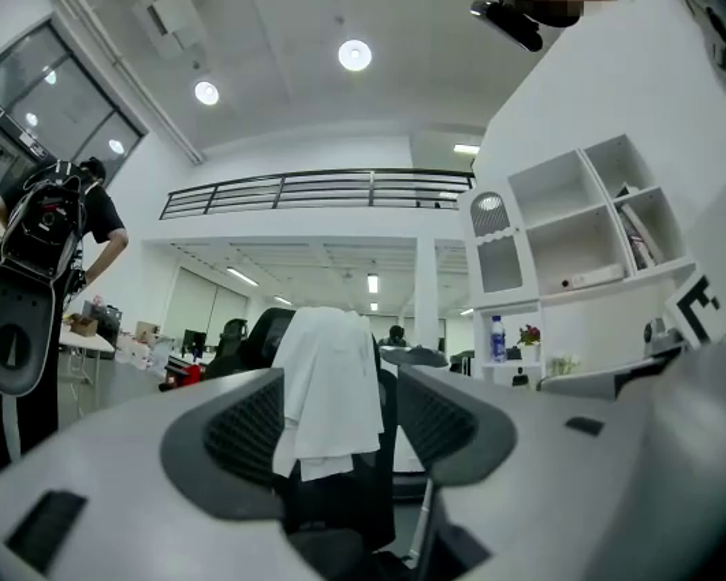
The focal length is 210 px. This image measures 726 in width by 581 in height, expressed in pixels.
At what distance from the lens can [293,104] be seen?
284.3 cm

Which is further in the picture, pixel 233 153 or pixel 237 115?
pixel 233 153

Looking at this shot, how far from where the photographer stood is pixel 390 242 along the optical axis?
2650mm

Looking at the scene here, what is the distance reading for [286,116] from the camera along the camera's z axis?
3.053 m

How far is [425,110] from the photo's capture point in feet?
9.656

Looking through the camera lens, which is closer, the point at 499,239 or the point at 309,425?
the point at 309,425

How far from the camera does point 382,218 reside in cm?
258.8

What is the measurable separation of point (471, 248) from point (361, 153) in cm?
325.0

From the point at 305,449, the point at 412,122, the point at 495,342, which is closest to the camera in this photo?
the point at 305,449

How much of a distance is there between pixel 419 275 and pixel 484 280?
1.514 meters

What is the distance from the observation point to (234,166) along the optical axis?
331.0cm

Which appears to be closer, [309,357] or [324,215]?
[309,357]

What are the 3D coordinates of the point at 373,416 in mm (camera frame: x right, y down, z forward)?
(29, 290, 442)

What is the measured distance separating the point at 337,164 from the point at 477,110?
9.667 ft

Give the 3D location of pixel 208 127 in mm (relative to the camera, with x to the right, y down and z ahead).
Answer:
(-3310, -3504, 2935)

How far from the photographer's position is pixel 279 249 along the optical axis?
11.680 feet

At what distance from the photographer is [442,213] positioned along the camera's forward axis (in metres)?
2.554

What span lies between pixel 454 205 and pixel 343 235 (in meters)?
1.824

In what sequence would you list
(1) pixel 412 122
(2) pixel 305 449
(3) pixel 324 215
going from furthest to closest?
(1) pixel 412 122 > (3) pixel 324 215 > (2) pixel 305 449

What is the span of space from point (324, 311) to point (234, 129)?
16.538 ft

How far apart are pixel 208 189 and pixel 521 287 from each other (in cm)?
479.5

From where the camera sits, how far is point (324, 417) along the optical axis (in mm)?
398

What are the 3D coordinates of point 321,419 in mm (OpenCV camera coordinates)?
(-81, 272, 395)
